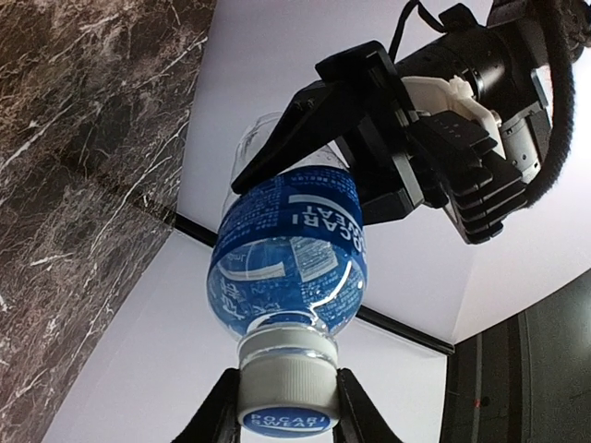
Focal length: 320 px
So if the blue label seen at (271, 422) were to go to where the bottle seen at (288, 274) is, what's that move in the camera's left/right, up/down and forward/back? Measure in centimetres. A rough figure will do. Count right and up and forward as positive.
0, 4, 3
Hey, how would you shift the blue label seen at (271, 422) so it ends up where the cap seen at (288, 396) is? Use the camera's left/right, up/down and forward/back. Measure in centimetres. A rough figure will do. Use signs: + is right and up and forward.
0, 1, 0
